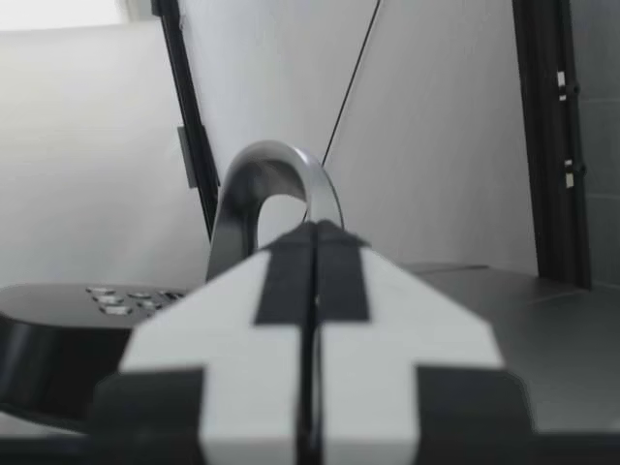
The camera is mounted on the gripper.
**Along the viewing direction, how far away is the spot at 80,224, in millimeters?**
819 mm

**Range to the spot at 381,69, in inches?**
17.6 in

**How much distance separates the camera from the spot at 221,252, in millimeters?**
283 mm

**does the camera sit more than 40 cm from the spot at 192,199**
yes

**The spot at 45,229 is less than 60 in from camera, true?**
yes

